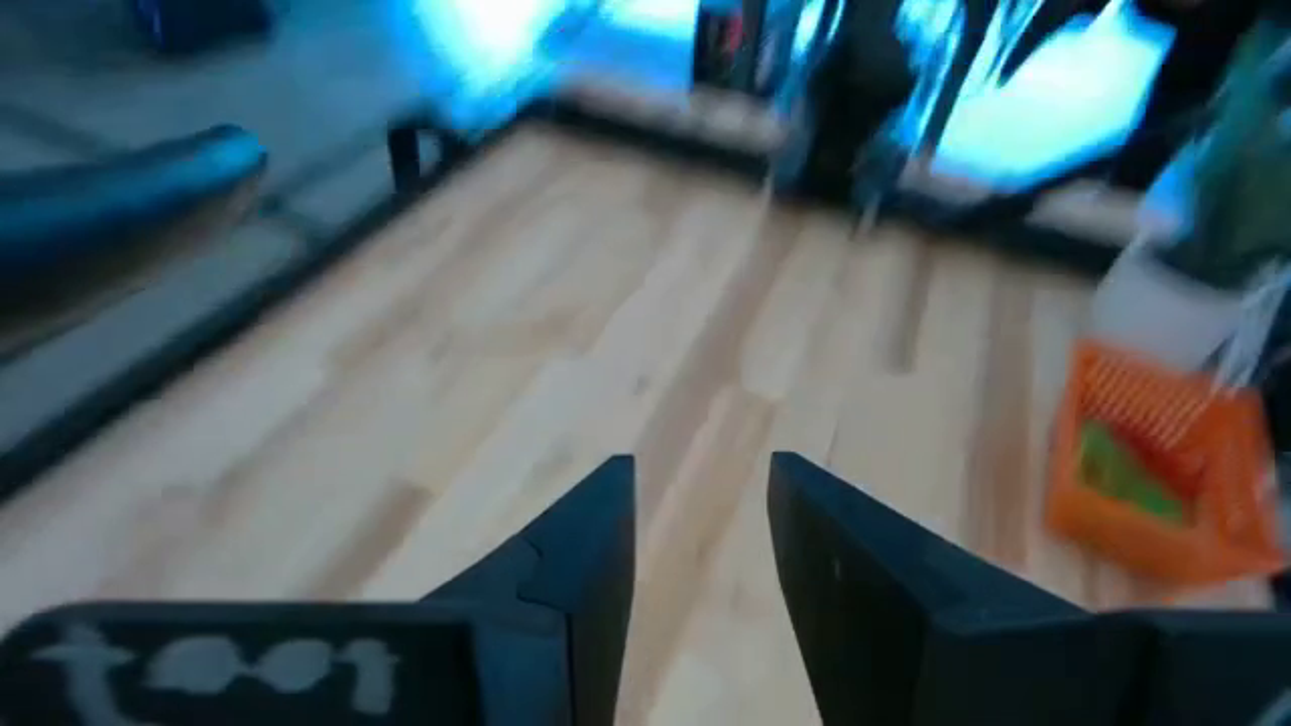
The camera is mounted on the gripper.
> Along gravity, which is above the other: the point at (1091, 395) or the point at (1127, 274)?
The point at (1127, 274)
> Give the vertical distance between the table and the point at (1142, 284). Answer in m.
0.063 meters
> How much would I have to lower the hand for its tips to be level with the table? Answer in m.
0.269 meters
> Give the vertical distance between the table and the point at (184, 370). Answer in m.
0.000 meters
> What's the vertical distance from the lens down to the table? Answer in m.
0.360 meters
